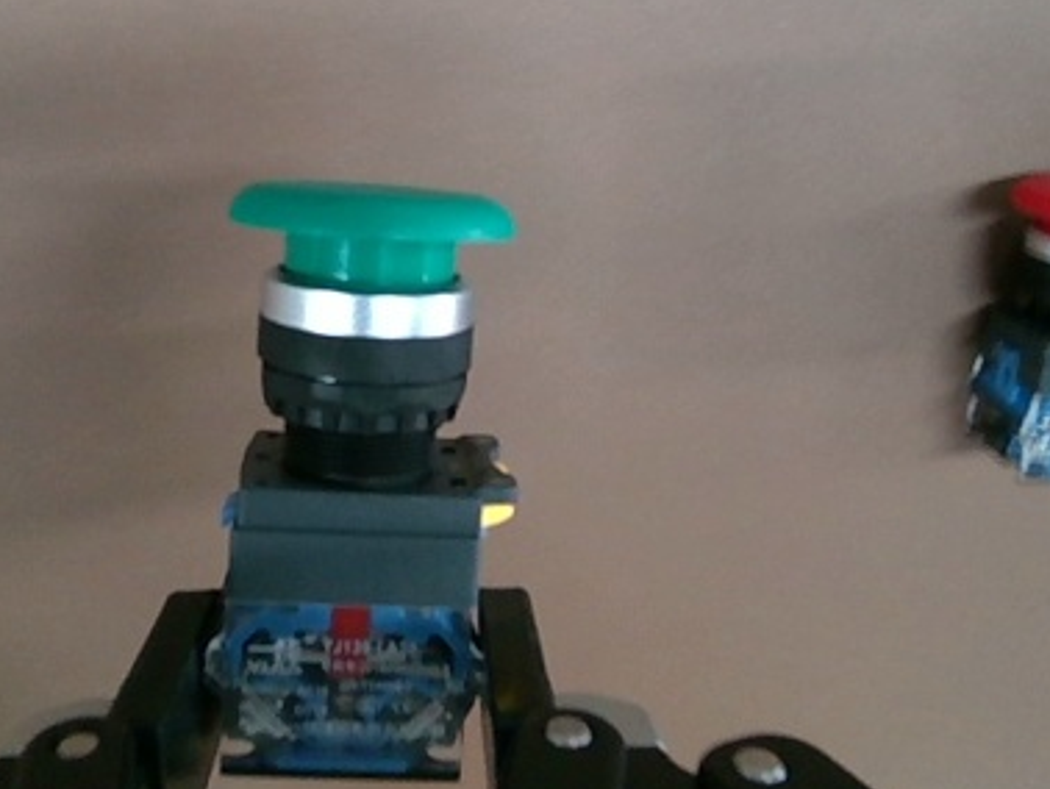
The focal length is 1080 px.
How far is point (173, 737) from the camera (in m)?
0.126
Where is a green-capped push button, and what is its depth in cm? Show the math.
Pixel: (359, 237)
Edges: (370, 293), (375, 185)
Span in pixels = sqrt((375 - 370)^2 + (293 - 185)^2) = 108 px
Real span ≈ 1.3 cm
Distance = focal length * real span / span in pixels = 1080 * 1.3 / 108 = 13.0 cm
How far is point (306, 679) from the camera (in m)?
0.134
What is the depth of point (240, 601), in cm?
13.3
